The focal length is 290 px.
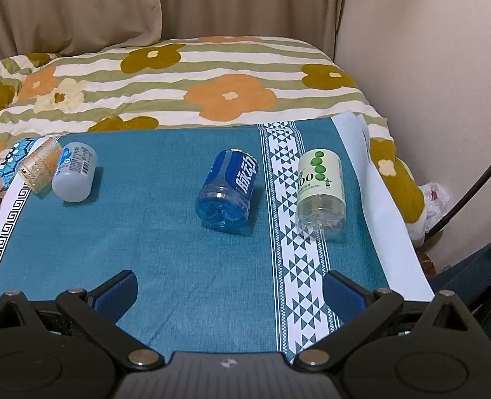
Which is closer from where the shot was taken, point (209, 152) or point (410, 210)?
point (209, 152)

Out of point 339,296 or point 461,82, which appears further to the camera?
point 461,82

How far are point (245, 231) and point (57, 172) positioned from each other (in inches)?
10.76

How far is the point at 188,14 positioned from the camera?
1251 millimetres

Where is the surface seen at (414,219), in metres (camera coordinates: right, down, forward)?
(0.388, 0.043, 0.585)

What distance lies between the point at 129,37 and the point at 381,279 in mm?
1505

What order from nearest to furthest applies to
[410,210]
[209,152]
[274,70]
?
1. [209,152]
2. [410,210]
3. [274,70]

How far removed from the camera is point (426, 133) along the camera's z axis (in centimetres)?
79.7

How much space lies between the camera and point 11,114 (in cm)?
86.2

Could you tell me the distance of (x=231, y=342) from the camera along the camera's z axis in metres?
0.28

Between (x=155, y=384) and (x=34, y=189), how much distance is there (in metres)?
0.46

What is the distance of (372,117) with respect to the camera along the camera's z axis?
795 mm

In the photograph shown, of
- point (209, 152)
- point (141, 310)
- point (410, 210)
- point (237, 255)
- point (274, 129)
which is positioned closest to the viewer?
point (141, 310)

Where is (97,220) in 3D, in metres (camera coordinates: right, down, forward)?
(-0.205, 0.028, 0.365)

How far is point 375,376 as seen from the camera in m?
0.05

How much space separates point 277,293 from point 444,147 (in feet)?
2.44

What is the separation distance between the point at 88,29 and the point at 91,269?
144.8 centimetres

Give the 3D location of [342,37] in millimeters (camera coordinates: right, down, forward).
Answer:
(501, -816, 1245)

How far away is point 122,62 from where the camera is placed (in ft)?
3.46

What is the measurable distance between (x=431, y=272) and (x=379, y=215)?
694 mm

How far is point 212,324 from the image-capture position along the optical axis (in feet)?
0.94

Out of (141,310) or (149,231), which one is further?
(149,231)

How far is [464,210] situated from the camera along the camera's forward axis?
67.6 centimetres
